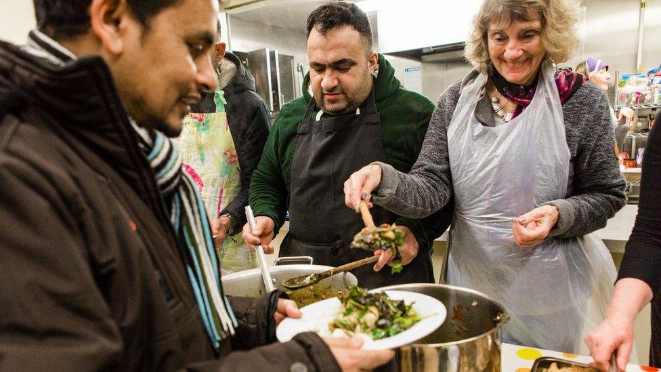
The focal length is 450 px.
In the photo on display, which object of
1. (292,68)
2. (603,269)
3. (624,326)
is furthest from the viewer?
(292,68)

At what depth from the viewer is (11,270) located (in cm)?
42

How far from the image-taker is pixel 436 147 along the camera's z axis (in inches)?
53.8

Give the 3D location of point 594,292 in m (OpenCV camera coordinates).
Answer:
(0.72, 0.29, 1.22)

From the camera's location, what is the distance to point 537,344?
1.24 meters

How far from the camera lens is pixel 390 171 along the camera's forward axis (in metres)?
1.21

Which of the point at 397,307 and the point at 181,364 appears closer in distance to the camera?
the point at 181,364

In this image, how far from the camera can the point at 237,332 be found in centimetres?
87

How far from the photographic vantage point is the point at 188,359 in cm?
60

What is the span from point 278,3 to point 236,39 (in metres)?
0.52

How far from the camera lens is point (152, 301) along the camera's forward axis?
1.75 feet

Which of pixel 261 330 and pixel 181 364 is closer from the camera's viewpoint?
pixel 181 364

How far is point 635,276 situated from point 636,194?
1848mm

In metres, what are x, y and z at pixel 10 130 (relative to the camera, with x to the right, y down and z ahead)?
(-0.33, -0.06, 0.46)

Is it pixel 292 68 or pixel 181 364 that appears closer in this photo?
pixel 181 364

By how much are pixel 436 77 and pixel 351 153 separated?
2296 mm

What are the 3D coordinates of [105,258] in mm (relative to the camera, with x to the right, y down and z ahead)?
(-245, 79, 488)

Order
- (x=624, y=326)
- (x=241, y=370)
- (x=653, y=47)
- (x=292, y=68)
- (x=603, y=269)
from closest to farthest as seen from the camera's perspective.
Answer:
(x=241, y=370)
(x=624, y=326)
(x=603, y=269)
(x=653, y=47)
(x=292, y=68)

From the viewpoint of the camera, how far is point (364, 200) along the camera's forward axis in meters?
1.11

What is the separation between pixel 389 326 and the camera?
2.67 feet

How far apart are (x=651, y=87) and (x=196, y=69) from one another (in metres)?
3.15

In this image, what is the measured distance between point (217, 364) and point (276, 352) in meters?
0.07

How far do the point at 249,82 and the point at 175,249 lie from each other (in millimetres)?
1345
